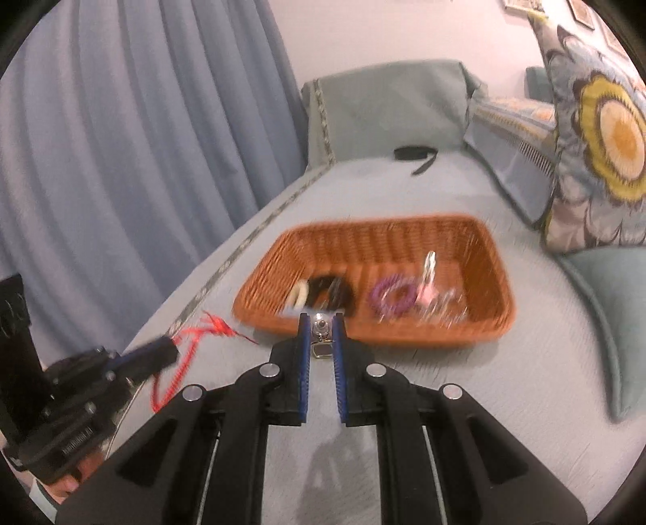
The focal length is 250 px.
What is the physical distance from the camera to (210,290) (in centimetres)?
43.4

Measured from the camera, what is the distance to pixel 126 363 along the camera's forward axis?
107mm

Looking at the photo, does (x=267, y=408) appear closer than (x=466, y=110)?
Yes

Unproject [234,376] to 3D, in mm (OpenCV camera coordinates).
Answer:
(-103, 134, 259)

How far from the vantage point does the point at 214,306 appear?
38.7 centimetres

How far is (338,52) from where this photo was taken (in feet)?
3.057

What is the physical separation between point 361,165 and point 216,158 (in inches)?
21.55

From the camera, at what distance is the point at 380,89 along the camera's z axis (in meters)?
0.885

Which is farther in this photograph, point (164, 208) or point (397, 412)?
point (164, 208)

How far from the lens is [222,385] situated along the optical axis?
0.826ft

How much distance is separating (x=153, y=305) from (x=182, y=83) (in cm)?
67.7

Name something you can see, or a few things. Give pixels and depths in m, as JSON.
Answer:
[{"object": "small metal charm", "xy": [321, 329], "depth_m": 0.116}, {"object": "basket", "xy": [491, 259], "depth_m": 0.215}]

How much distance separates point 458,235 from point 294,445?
0.310 m

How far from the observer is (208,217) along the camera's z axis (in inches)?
27.72

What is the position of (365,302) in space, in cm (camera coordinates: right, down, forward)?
(5.1, 4.6, 28.6)

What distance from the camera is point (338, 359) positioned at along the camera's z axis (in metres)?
0.089

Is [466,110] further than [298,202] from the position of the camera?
Yes

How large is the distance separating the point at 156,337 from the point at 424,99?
1.209 metres
